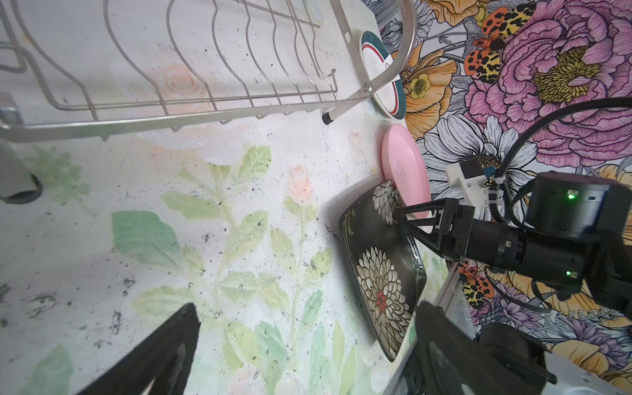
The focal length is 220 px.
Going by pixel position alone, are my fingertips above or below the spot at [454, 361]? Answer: Above.
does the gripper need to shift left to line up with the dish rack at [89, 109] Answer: Yes.
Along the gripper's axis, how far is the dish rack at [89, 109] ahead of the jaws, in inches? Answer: 3.8
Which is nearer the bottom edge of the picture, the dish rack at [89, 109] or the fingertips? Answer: The fingertips.
